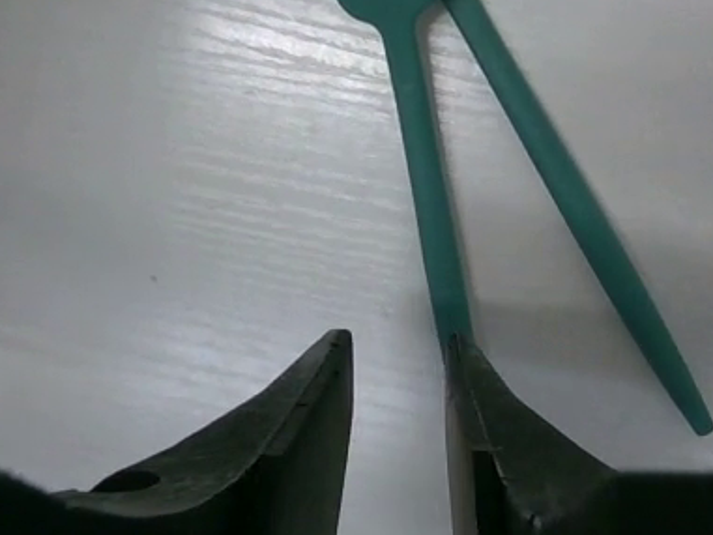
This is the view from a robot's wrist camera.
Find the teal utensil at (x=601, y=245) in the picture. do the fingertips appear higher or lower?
lower
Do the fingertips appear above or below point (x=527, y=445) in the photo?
above
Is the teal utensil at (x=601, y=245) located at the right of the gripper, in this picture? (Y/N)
Y
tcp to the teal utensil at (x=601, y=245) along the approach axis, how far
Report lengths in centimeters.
around 3.1 centimeters
